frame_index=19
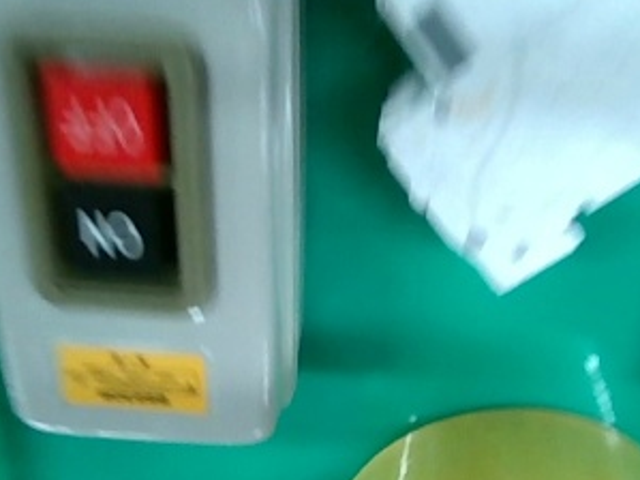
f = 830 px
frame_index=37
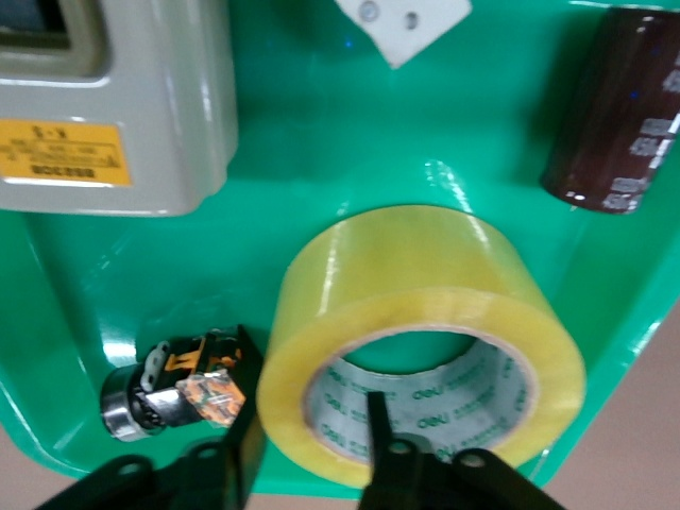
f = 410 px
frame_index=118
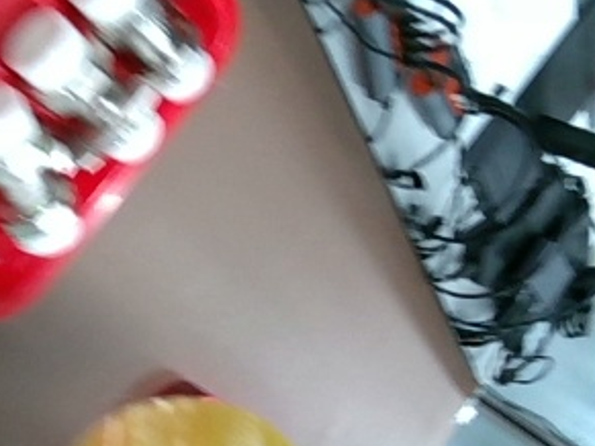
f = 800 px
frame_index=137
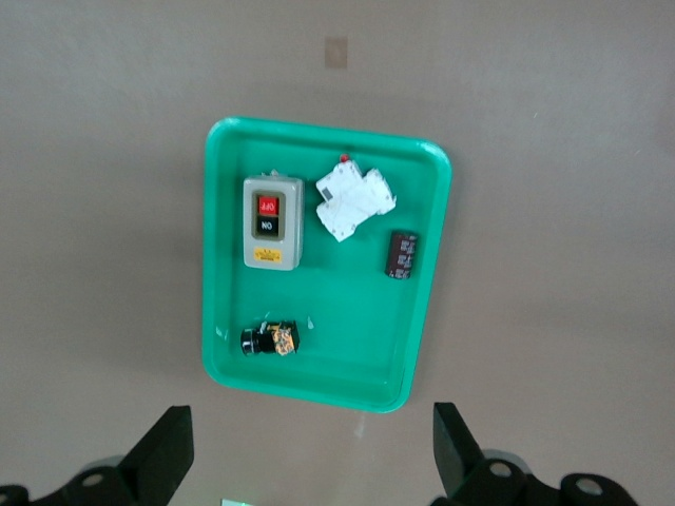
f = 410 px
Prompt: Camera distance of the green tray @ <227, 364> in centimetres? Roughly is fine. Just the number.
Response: 53

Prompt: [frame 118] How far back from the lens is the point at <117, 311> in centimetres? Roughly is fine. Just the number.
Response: 60

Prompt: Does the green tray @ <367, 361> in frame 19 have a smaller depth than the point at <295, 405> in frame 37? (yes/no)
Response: No

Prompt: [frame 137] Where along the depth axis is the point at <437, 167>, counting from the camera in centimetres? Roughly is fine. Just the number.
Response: 41

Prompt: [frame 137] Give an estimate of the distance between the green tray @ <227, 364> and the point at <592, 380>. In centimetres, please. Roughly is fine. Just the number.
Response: 45

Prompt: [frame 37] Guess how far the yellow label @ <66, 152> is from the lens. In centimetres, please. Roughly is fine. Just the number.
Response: 9

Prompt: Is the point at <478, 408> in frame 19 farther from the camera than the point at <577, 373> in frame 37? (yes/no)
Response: Yes

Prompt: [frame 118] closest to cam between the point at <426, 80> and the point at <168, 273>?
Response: point at <168, 273>

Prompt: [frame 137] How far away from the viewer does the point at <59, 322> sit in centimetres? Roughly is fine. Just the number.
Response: 56

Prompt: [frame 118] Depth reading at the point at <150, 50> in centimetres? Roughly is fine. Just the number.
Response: 47

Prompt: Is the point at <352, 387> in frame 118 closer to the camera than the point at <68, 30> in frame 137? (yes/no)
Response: No

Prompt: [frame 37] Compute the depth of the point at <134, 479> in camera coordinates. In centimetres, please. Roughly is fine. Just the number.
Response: 10

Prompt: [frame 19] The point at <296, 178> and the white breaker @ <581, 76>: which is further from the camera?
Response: point at <296, 178>

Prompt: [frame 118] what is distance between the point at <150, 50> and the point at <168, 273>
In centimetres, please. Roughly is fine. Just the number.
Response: 22

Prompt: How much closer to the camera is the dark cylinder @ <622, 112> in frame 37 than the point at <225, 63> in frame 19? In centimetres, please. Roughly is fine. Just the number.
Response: 4

